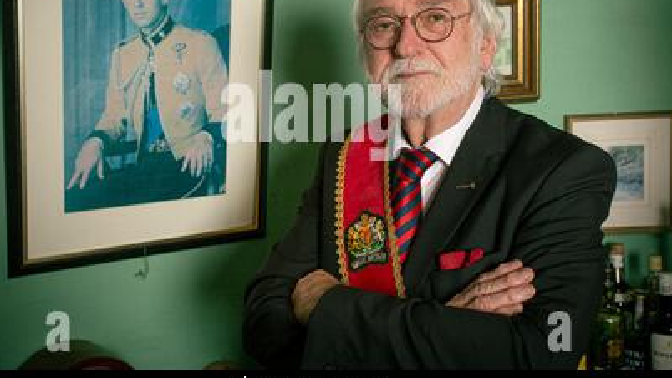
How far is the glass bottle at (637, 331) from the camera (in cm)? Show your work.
Opposite edges: (637, 292), (637, 369)
True size ≈ 22.1 cm
Apparent size = 369 - 292 = 77 px
Focal length ≈ 680 px
Depth = focal length × true size / apparent size = 680 × 22.1 / 77 = 195.2 cm
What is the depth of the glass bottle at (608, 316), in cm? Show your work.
Opposite edges: (609, 263), (608, 369)
True size ≈ 30.3 cm
Apparent size = √((609 - 608)² + (369 - 263)²) = 106 px
Depth = focal length × true size / apparent size = 680 × 30.3 / 106 = 194.4 cm
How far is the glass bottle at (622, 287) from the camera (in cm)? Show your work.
Opposite edges: (613, 242), (630, 331)
True size ≈ 26.0 cm
Apparent size = √((630 - 613)² + (331 - 242)²) = 91 px
Depth = focal length × true size / apparent size = 680 × 26.0 / 91 = 194.3 cm
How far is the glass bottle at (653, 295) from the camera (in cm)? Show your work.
Opposite edges: (654, 253), (650, 329)
True size ≈ 22.0 cm
Apparent size = √((654 - 650)² + (329 - 253)²) = 76 px
Depth = focal length × true size / apparent size = 680 × 22.0 / 76 = 196.8 cm
